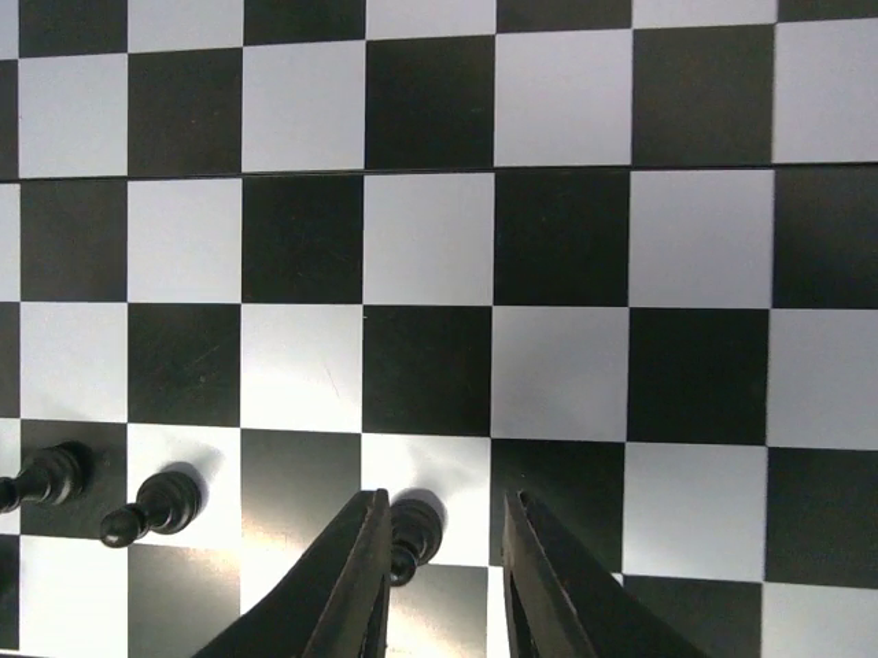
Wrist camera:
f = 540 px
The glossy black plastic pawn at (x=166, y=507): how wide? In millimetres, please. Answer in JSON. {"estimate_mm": 12}
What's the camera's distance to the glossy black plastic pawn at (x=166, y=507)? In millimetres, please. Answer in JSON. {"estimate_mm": 129}
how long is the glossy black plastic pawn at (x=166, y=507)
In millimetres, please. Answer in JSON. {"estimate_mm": 23}
